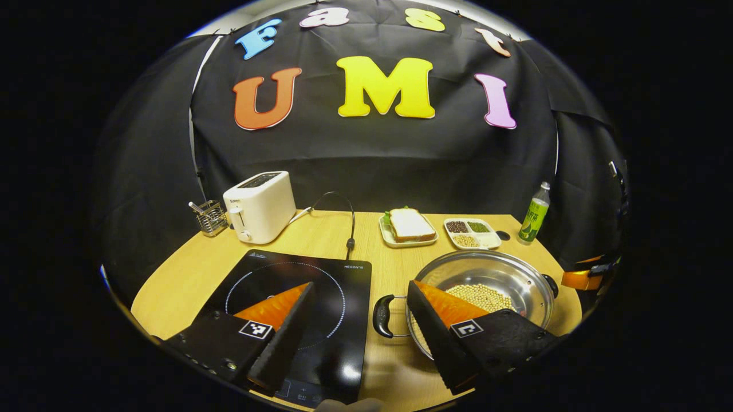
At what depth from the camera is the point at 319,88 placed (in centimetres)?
50.5

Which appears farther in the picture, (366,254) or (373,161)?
(373,161)

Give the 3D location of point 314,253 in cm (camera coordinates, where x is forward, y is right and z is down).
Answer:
(39.5, -11.4, 11.7)

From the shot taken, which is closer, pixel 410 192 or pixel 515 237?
pixel 515 237

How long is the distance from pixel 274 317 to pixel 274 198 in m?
0.403

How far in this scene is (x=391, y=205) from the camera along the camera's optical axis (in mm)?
673

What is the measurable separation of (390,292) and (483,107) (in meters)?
0.757

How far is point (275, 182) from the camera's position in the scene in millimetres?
434

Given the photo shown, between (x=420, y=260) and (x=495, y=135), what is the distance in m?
0.617

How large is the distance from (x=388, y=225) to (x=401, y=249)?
104mm

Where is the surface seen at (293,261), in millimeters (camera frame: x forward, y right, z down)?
(303, -130, 110)

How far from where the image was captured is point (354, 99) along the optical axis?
1.733ft

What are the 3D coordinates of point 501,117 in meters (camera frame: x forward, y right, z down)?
(0.478, 0.543, -0.414)

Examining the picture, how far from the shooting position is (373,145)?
589mm

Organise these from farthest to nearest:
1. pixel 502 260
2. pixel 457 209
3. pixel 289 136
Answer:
pixel 457 209 > pixel 289 136 > pixel 502 260

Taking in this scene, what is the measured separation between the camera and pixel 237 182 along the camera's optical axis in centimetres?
62.2

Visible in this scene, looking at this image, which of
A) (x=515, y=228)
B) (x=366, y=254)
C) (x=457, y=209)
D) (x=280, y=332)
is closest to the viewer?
(x=280, y=332)

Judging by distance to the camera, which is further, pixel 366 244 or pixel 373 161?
pixel 373 161

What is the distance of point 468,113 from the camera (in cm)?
50.5

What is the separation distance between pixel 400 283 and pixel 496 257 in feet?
0.636

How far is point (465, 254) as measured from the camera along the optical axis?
28.3 centimetres

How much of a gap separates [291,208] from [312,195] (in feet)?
0.429

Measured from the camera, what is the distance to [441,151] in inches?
22.89
